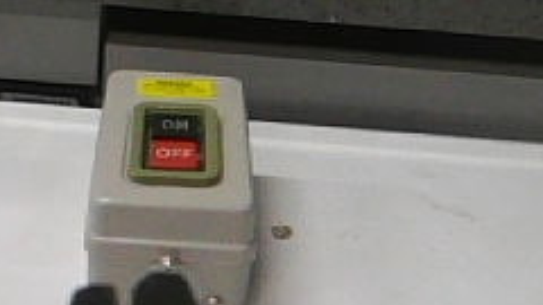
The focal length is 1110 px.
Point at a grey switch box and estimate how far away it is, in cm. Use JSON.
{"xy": [173, 193], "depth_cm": 38.2}
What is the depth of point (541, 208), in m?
0.47
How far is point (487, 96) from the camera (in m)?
0.52
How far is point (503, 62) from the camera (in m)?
0.52
